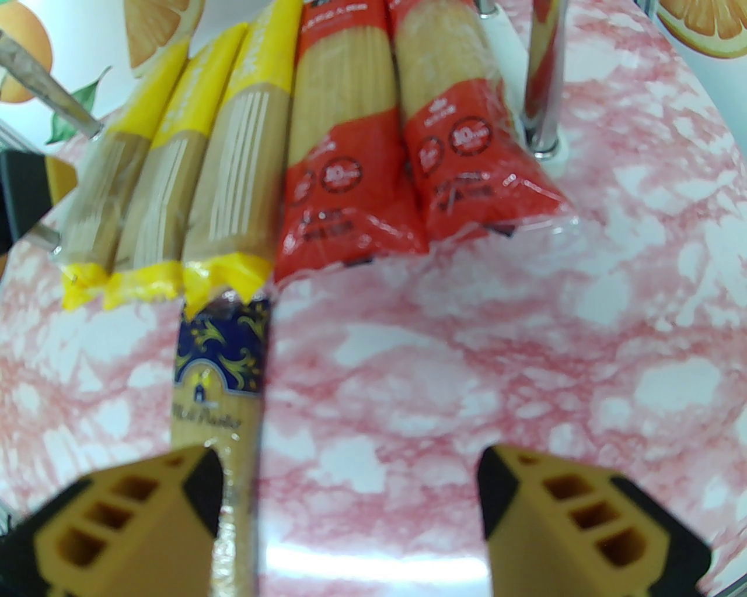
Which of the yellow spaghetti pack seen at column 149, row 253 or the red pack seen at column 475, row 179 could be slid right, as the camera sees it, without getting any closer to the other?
The red pack
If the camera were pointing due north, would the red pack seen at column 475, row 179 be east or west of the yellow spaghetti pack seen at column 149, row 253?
East
